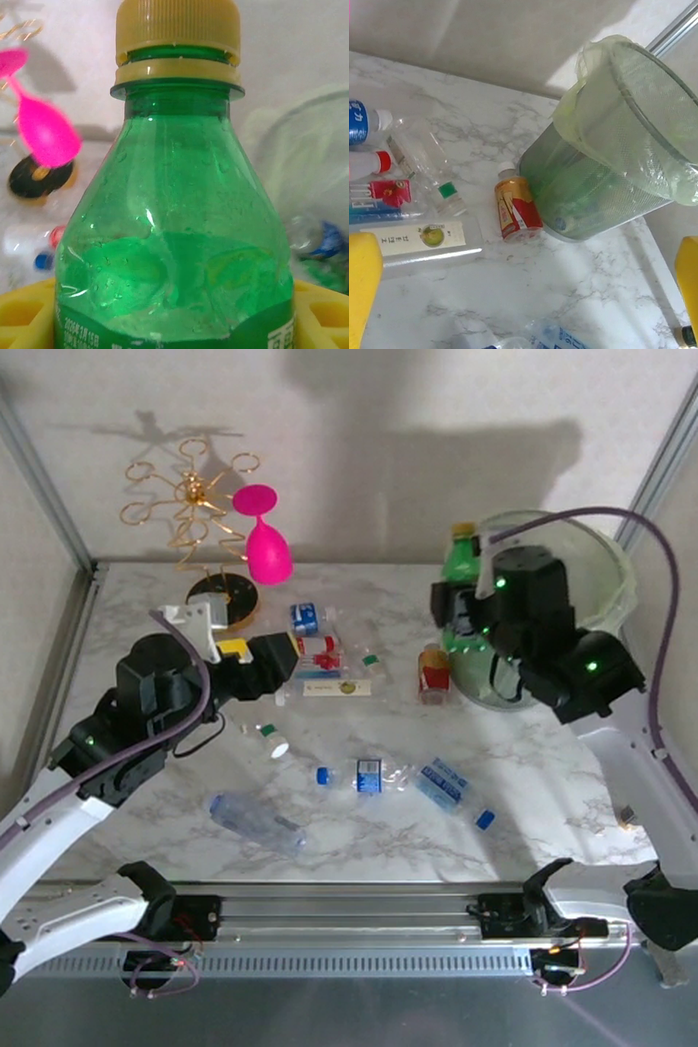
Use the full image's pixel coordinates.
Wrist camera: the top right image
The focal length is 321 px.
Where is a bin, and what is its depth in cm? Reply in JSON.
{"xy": [608, 168], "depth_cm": 43.7}
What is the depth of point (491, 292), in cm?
45.3
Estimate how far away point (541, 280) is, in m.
0.512
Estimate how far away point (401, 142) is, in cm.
45.3
